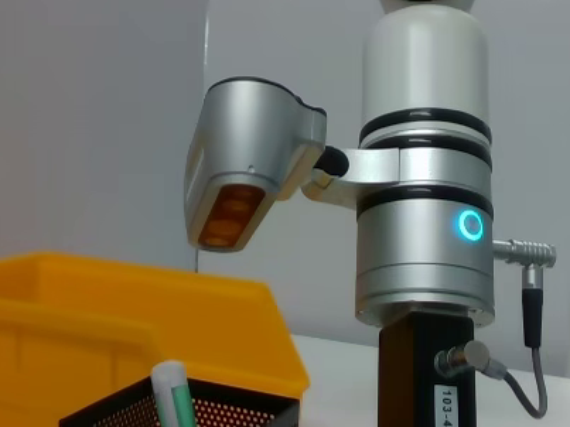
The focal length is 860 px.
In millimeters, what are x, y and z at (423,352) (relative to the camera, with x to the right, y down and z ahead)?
(62, 63, 387)

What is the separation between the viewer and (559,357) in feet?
2.840

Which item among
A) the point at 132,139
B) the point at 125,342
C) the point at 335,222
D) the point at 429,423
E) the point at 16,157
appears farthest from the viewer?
the point at 335,222

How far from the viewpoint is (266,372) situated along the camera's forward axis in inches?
22.02

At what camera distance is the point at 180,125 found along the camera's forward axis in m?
0.903

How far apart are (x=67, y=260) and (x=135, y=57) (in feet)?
0.857

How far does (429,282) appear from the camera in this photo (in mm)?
391

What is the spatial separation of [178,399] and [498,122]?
0.569 meters

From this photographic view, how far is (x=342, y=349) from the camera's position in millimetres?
860

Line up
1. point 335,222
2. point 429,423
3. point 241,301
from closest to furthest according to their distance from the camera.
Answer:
point 429,423
point 241,301
point 335,222

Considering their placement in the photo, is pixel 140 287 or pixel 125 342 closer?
pixel 125 342

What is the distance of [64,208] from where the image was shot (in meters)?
0.724

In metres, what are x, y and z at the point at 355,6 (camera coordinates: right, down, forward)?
(0.072, -0.213, 0.886)

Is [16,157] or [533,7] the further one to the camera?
[533,7]

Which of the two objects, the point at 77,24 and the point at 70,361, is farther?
the point at 77,24

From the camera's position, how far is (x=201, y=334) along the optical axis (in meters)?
0.573

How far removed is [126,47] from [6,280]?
11.25 inches

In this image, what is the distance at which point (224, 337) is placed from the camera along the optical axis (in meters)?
0.567

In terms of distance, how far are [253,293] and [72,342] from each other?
0.446 ft

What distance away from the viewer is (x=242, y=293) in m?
0.560

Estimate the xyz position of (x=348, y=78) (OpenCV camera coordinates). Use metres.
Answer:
(0.066, -0.141, 0.896)

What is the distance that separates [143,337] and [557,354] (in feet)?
1.824

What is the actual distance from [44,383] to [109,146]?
349 millimetres
